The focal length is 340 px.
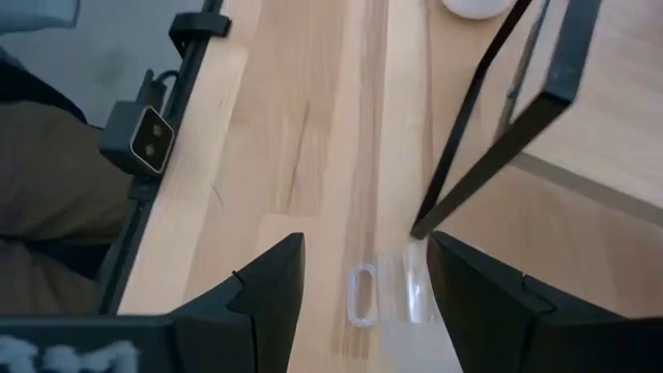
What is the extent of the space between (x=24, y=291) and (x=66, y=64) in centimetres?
133.7

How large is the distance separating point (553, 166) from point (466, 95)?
0.696 ft

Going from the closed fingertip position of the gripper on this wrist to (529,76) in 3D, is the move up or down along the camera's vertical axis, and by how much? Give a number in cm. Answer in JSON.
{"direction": "up", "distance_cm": 6.2}

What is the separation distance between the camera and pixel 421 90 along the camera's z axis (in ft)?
1.069

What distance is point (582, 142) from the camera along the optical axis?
0.134 metres

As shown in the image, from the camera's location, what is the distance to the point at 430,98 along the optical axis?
322 millimetres

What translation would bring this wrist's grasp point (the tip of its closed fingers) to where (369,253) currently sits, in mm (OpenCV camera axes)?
(18, 33, 154)

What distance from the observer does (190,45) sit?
346 millimetres

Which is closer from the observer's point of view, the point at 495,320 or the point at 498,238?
the point at 495,320

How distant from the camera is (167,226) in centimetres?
26.9

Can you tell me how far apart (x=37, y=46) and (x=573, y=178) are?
1.924 meters

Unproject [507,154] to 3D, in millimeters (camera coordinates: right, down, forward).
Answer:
(70, -13, 135)

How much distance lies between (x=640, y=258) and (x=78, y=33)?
1.911m

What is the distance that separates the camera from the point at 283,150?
0.298 meters

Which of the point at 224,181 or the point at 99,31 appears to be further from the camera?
the point at 99,31

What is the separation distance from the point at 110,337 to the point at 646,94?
20.2 cm

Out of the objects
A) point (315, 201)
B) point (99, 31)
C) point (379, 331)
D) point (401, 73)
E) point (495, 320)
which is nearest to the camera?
point (495, 320)

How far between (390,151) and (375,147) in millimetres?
13

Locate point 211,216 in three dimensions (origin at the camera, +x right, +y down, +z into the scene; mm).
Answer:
(-99, 23, 273)

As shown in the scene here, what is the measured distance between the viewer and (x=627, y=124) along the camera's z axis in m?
0.138

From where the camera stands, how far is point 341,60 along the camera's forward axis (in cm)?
33.8

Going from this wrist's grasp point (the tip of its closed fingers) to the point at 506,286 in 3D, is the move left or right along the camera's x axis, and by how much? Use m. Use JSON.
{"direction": "right", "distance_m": 0.025}

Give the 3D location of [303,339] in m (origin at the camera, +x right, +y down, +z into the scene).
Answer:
(-0.022, 0.109, 0.239)

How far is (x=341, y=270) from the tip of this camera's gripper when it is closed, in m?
0.155

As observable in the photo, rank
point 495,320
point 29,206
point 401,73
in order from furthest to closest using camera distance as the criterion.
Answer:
point 29,206 > point 401,73 > point 495,320

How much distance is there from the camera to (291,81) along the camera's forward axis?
12.88 inches

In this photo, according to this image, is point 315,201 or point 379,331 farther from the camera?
point 315,201
